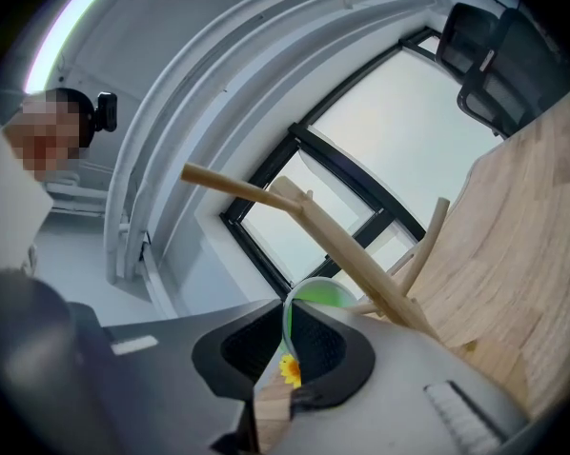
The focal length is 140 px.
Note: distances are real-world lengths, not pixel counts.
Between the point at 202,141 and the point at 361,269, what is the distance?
1.145m

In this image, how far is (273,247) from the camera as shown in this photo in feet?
3.636

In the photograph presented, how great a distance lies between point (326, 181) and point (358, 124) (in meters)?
0.502

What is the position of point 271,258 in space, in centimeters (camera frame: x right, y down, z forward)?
(-10.8, 24.1, 109.7)

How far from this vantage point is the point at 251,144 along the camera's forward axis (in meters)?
0.859

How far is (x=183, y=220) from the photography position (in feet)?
3.400

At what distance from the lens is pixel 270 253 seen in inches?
43.84

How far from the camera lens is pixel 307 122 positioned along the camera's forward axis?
939 mm

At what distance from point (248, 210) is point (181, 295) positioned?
99.9 centimetres

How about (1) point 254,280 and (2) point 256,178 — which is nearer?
(1) point 254,280

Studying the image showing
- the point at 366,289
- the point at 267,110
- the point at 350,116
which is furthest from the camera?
the point at 350,116

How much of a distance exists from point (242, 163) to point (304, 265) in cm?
84.9

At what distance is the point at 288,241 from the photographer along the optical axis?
1.060 meters

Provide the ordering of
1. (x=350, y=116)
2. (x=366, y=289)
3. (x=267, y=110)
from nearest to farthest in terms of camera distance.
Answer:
1. (x=366, y=289)
2. (x=267, y=110)
3. (x=350, y=116)

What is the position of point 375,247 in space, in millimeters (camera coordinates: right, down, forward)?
(563, 128, 807)

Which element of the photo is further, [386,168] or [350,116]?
[350,116]

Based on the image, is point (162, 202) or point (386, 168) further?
point (162, 202)

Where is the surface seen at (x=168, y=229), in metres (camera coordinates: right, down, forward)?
(-1.089, 0.019, 1.132)

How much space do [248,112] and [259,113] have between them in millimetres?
117

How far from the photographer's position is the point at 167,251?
1.180 metres

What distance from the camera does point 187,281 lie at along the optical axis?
102.1 centimetres

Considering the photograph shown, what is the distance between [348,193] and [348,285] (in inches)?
23.67

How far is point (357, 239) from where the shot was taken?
0.810 metres
